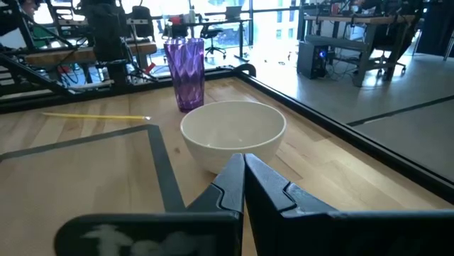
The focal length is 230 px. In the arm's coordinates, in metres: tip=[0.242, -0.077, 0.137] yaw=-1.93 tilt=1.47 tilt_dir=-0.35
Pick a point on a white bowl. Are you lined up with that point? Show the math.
White bowl: at (228, 128)
Spot straight below the gripper: below the image
Error right in the image ≈ -0.017 m
Error up in the image ≈ 0.262 m
Image right, in the arm's axes = (cos(yaw), sin(yaw)) = (cos(-1.93), sin(-1.93)) = (-0.352, -0.936)
Image up, in the arm's axes = (-sin(yaw), cos(yaw)) = (0.936, -0.352)
Move = error right * image right + error up * image up = -0.017 * (-0.352, -0.936) + 0.262 * (0.936, -0.352) = (0.251, -0.076) m
Target = tip + move = (0.242, -0.077) + (0.251, -0.076) = (0.493, -0.153) m
Distance to move = sqrt(0.251^2 + (-0.076)^2) = 0.262 m
Lined up (within 0.02 m)? 0.262 >= 0.02, so no
